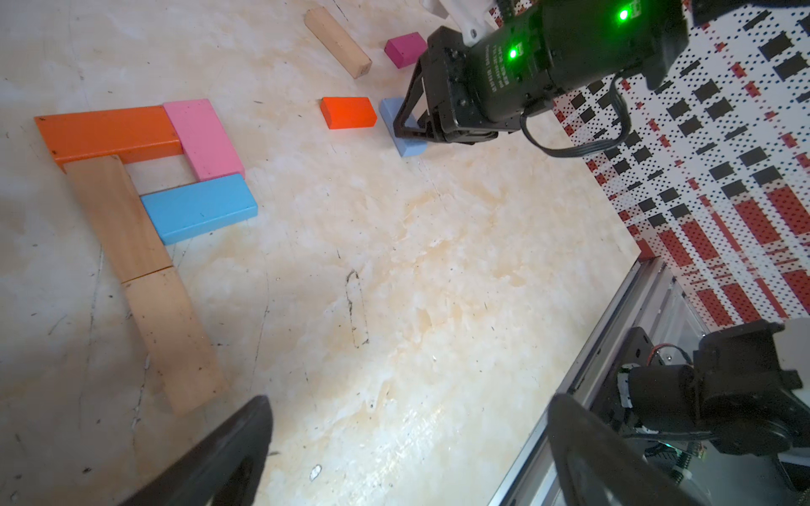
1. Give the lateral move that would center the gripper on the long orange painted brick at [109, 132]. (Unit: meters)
left 0.186
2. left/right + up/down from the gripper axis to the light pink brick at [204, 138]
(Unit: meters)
left 0.145; up 0.064
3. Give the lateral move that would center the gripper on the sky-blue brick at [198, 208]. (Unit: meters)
left 0.137
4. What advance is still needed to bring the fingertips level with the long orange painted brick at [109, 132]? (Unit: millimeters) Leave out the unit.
126
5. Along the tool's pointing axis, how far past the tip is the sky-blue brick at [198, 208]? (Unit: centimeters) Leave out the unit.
11.4
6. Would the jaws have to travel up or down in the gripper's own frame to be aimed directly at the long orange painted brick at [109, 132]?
up
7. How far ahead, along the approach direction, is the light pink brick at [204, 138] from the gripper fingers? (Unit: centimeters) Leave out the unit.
15.1
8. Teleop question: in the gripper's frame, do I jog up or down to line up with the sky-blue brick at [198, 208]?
up
